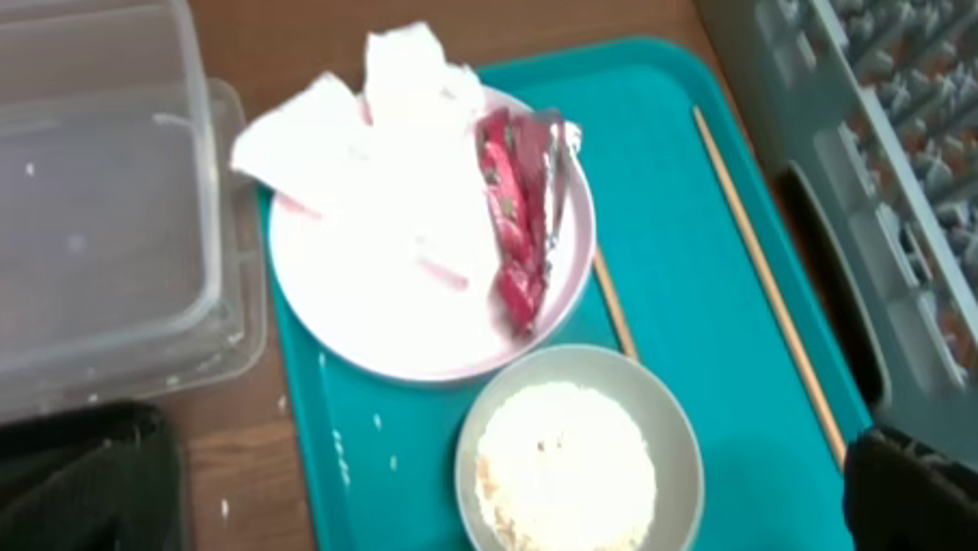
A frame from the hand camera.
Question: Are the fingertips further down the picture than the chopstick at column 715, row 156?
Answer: Yes.

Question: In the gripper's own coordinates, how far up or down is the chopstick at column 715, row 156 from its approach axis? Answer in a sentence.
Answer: The up/down move of the end effector in its own frame that lines it up with the chopstick at column 715, row 156 is 10.2 cm down.

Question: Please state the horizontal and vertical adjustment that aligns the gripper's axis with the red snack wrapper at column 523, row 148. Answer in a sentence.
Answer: To center the red snack wrapper at column 523, row 148 on the tool axis, the gripper moves 0.6 cm to the right and 8.1 cm down.

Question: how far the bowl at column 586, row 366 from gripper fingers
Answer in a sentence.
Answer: The distance separating the bowl at column 586, row 366 from the fingertips is 28.4 cm.

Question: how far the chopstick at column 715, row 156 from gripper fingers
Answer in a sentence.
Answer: The distance separating the chopstick at column 715, row 156 from the fingertips is 39.3 cm.

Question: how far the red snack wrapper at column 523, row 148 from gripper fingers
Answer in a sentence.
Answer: The distance separating the red snack wrapper at column 523, row 148 from the fingertips is 32.8 cm.

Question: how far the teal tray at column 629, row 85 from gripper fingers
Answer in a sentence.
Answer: The distance separating the teal tray at column 629, row 85 from the fingertips is 40.8 cm.

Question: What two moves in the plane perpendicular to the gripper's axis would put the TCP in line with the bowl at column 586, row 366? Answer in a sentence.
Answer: To center the bowl at column 586, row 366 on the tool axis, the gripper moves 3.9 cm to the right and 16.8 cm down.

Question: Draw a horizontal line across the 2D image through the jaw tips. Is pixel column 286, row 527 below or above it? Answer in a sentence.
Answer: Pixel column 286, row 527 appears below the jaw tips in the 2D image.

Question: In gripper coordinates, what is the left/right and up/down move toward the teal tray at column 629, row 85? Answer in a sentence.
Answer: The alignment correction needed for the teal tray at column 629, row 85 in the gripper's frame is 7.9 cm to the right and 6.5 cm down.

